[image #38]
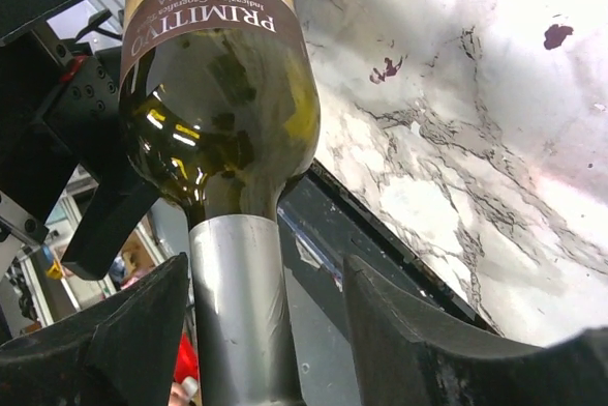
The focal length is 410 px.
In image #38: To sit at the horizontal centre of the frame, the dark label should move right.
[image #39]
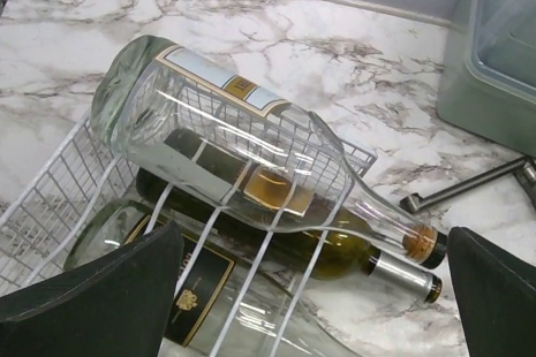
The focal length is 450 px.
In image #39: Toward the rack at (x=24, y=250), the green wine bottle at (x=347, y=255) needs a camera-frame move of 28.9 centimetres to the left, 0.5 centimetres up and 1.1 centimetres back.
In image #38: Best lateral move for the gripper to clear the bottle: right.
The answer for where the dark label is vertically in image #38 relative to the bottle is up.
